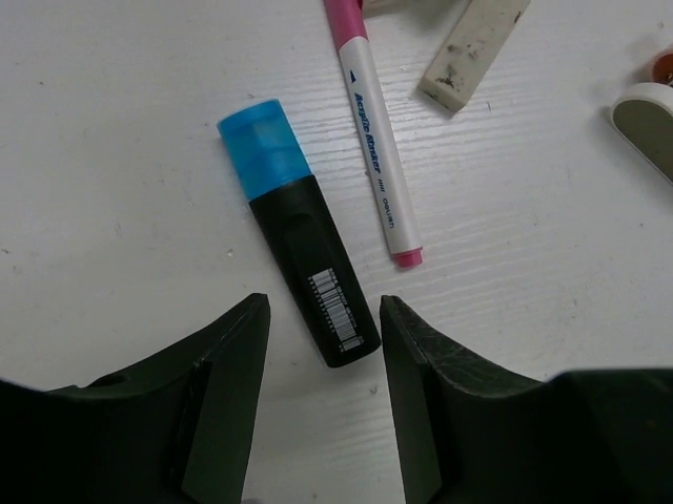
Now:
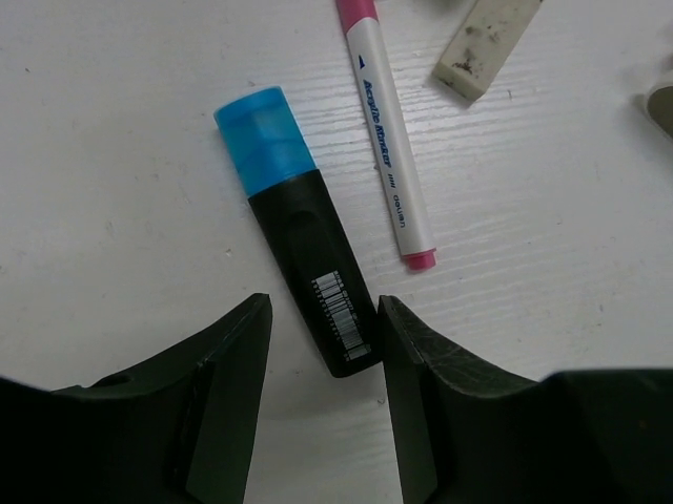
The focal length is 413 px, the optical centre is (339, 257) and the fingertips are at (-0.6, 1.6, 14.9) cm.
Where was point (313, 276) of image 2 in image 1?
[309, 273]
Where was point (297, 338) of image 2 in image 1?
[294, 331]
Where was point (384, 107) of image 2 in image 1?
[374, 118]
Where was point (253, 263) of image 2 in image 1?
[254, 262]
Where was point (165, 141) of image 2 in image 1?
[171, 149]
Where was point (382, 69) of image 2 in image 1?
[371, 83]
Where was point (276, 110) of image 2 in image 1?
[274, 121]
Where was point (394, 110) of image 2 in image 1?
[383, 121]
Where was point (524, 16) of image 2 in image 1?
[500, 35]
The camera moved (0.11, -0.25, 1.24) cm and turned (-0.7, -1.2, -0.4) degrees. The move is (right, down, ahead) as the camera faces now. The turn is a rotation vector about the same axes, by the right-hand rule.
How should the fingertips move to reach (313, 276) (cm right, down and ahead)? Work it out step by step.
Same point in image 1: (309, 273)
Lens distortion: small
Corrected for the turn = (309, 273) rotated by (0.7, 1.2, 0.4) degrees = (318, 268)
Disparity in y = 268 - 276 = -8 px, too small to triangulate
Depth by eye ~ 14.5 cm
Right of the camera = (x - centre x) * depth / focal length = (313 - 339) * 14.5 / 413 = -0.9 cm
Down from the camera = (y - centre y) * depth / focal length = (276 - 257) * 14.5 / 413 = 0.7 cm
From the fingertips = (right, down, depth) - fingertips = (-0.9, 0.7, 14.5) - (-0.6, 1.6, 14.9) = (-0.3, -0.9, -0.4) cm
Between the fingers? yes
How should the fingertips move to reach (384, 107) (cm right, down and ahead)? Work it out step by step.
Same point in image 1: (374, 118)
Lens distortion: small
Corrected for the turn = (374, 118) rotated by (0.7, 1.2, 0.4) degrees = (384, 112)
Disparity in y = 112 - 107 = 5 px, too small to triangulate
Depth by eye ~ 14.8 cm
Right of the camera = (x - centre x) * depth / focal length = (384 - 339) * 14.8 / 413 = 1.6 cm
Down from the camera = (y - centre y) * depth / focal length = (107 - 257) * 14.8 / 413 = -5.4 cm
From the fingertips = (right, down, depth) - fingertips = (1.6, -5.4, 14.8) - (-0.6, 1.6, 14.9) = (2.2, -7.0, -0.1) cm
Between the fingers? no
